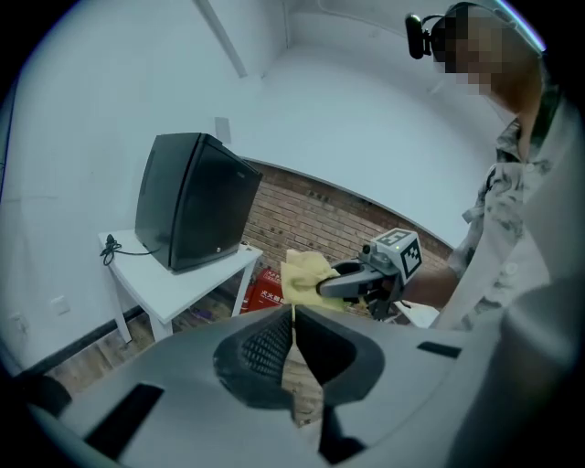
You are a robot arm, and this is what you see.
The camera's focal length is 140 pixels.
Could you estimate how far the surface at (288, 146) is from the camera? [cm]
99.0 cm.
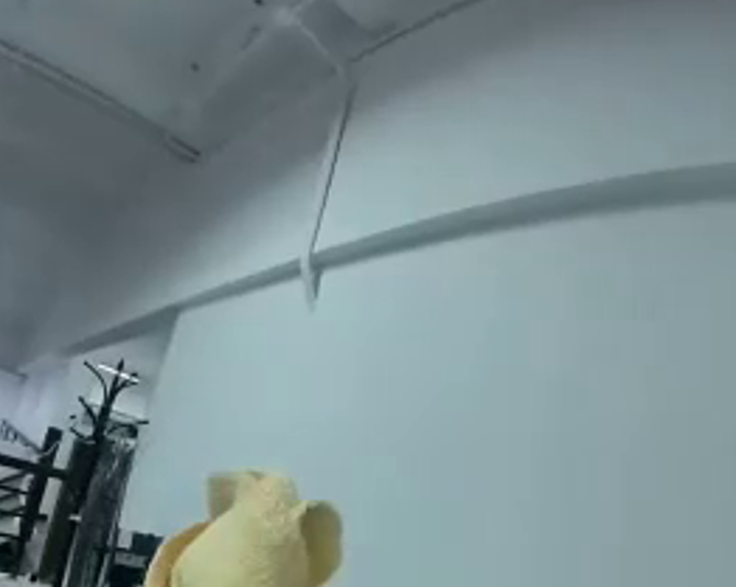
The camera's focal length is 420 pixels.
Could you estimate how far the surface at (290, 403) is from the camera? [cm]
126.2 cm.
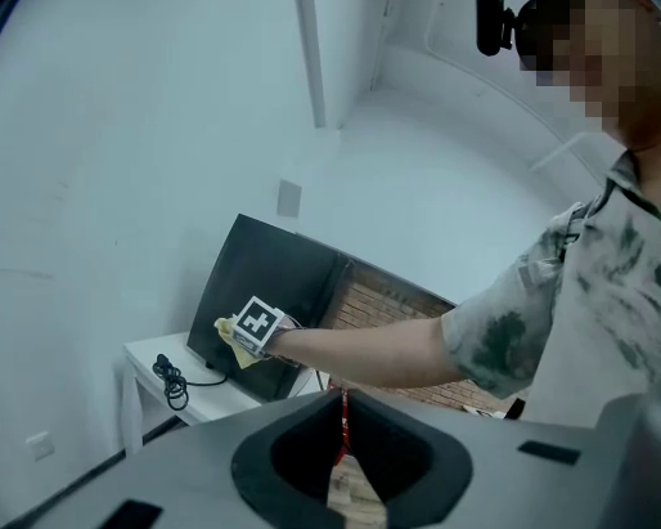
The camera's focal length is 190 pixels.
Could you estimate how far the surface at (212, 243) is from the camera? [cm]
81.2 cm.
